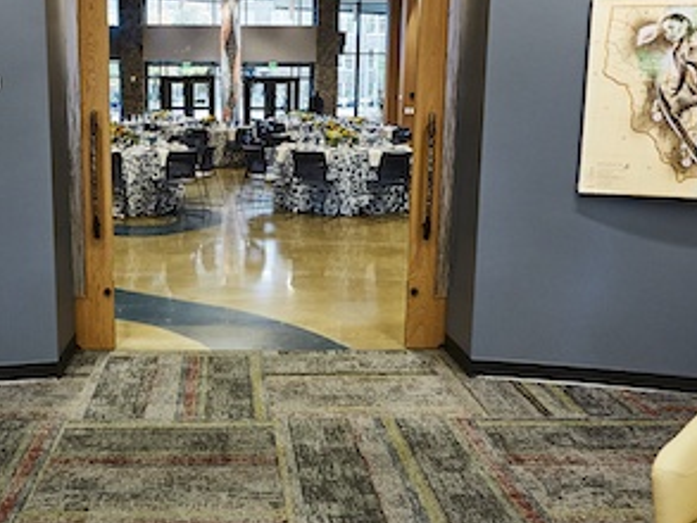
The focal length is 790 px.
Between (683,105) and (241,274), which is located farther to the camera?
(241,274)

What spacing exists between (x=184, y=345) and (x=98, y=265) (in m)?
0.70

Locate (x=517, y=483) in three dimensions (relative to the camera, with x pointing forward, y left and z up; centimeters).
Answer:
(310, -61, -83)

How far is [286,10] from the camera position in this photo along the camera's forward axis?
59.4 feet

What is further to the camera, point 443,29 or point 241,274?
point 241,274

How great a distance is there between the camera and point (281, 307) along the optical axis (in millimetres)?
5477

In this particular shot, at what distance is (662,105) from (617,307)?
99cm

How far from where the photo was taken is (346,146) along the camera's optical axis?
9.31 meters

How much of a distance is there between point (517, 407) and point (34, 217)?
8.29 ft

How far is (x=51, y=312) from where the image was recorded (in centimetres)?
392

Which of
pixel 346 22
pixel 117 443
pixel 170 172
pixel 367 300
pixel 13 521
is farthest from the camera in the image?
pixel 346 22

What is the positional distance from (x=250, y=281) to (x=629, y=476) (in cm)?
355

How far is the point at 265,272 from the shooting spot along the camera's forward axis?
6517 mm

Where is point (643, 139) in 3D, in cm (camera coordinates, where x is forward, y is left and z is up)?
(391, -135, 58)

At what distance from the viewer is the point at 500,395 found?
402 centimetres

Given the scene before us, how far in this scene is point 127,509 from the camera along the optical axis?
2.71 meters

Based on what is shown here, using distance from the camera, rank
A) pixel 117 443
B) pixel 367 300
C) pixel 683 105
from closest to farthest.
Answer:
1. pixel 117 443
2. pixel 683 105
3. pixel 367 300

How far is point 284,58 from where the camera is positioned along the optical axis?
17.6 metres

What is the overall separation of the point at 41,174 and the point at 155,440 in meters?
1.48

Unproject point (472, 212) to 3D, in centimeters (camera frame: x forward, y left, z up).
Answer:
(423, -62, 26)

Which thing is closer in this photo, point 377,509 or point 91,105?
point 377,509

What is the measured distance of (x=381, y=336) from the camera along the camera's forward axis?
4.94 metres

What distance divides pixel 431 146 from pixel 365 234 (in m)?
3.91
